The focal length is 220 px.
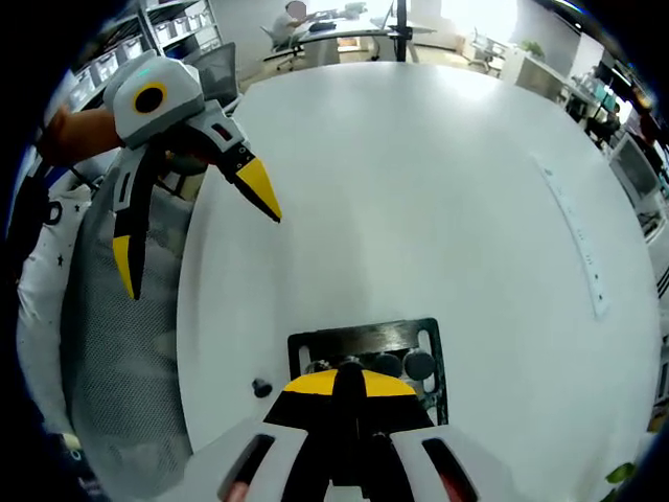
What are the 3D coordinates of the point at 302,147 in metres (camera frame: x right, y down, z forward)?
(-0.063, -0.174, 0.290)

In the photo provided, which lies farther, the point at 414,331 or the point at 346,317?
the point at 346,317

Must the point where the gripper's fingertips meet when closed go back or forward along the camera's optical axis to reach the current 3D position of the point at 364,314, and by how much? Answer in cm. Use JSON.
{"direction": "forward", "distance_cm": 7.7}

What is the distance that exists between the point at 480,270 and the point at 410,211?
0.332 ft

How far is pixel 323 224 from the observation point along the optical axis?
0.239 meters

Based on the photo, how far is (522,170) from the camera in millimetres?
252

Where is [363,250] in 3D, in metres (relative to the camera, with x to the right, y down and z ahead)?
(0.018, -0.016, 0.224)

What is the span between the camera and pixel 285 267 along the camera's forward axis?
0.738ft

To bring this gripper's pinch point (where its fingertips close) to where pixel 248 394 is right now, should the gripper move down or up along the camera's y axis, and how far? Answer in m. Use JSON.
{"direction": "down", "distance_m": 0.068}

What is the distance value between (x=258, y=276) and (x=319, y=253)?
0.070 meters

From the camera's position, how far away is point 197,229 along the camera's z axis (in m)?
0.257

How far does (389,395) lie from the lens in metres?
0.079

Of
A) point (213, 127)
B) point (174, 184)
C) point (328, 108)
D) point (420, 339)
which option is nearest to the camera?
point (213, 127)

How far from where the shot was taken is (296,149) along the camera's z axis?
0.956ft

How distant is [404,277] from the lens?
21.1 centimetres

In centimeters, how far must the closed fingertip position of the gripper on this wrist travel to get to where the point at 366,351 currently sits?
2.5

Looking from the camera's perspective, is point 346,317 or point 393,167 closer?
point 346,317

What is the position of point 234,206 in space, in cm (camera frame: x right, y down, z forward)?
(-14.8, -8.0, 26.3)

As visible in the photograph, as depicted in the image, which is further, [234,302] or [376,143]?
[376,143]

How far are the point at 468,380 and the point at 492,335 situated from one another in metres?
0.051

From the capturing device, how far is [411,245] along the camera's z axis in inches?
8.74

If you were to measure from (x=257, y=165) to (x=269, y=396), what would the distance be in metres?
0.204

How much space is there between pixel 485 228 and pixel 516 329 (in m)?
0.122

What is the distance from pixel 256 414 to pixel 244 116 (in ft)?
1.700

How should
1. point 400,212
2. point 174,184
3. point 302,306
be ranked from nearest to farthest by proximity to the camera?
point 302,306, point 400,212, point 174,184

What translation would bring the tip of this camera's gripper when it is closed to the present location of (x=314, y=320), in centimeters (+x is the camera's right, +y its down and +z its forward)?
(-3.3, -1.1, 7.8)

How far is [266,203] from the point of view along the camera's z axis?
0.472 feet
